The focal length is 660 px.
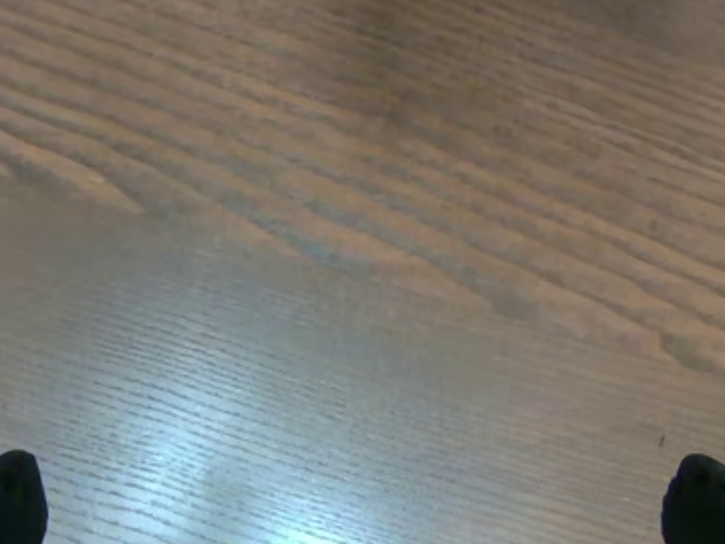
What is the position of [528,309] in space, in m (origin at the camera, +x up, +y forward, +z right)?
(-0.017, 0.300, 0.075)

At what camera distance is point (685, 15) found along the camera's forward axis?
29.1cm

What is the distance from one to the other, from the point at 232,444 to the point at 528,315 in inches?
5.81

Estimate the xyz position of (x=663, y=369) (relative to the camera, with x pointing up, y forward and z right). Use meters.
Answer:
(-0.045, 0.304, 0.139)

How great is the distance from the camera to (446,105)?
29.1cm

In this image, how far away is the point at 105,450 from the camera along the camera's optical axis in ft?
0.979

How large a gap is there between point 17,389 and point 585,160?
10.94 inches

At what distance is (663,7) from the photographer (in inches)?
11.45

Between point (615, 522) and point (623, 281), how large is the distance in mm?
114

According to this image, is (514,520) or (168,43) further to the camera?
(514,520)

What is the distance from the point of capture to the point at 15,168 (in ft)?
0.941

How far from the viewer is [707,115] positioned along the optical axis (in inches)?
11.63

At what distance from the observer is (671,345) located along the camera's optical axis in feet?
0.995

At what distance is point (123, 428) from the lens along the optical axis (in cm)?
29.8

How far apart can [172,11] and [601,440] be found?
27.5cm

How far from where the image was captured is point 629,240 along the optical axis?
299 millimetres

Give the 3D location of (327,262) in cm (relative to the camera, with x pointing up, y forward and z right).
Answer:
(0.4, 29.5, -1.6)

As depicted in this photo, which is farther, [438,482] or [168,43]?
[438,482]

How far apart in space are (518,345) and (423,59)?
136 mm

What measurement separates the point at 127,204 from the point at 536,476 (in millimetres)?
224
